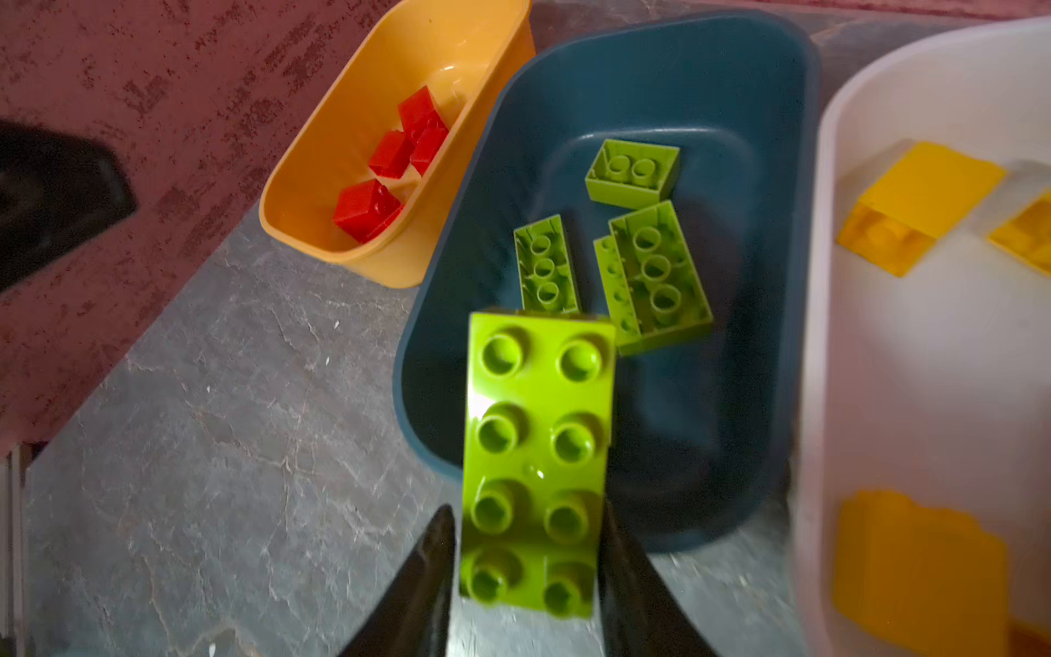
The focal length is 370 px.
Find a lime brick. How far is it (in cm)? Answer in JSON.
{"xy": [542, 363], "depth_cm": 7.8}
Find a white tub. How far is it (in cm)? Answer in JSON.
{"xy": [928, 347], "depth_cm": 16.2}
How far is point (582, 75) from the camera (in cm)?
23.8
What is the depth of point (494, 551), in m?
0.081
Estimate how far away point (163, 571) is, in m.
0.275
